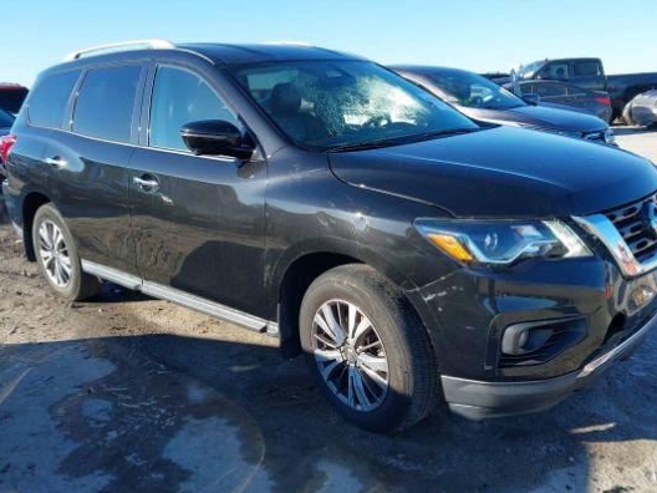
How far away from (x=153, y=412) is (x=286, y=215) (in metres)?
1.31

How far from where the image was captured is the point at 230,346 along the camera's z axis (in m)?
4.34

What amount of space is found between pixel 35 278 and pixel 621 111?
18.7m

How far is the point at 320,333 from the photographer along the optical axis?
3.28 meters

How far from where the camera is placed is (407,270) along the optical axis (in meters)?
2.75

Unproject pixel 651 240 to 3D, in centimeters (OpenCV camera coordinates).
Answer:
(147, -3, 295)

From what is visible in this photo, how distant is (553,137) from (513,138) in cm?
26

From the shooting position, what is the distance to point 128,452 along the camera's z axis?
10.3 feet

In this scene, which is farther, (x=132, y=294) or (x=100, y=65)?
(x=132, y=294)

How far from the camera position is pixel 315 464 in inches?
117

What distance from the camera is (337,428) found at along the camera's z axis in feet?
10.7

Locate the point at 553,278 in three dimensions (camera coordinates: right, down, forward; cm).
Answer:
(88, 12, 254)

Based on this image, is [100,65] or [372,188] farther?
[100,65]

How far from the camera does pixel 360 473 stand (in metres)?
2.88

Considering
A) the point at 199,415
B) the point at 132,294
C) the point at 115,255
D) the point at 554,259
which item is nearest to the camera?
the point at 554,259

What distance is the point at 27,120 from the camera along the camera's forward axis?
5.48 metres

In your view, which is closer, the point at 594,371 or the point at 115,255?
the point at 594,371

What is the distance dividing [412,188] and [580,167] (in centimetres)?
82

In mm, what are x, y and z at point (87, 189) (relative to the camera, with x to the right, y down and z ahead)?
(-1640, -386, 4510)

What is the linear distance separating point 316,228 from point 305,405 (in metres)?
1.04

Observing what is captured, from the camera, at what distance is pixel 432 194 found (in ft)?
9.06

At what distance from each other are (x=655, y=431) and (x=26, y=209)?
4.90 metres

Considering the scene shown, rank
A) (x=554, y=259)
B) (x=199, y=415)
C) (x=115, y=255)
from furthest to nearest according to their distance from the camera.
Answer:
(x=115, y=255) → (x=199, y=415) → (x=554, y=259)
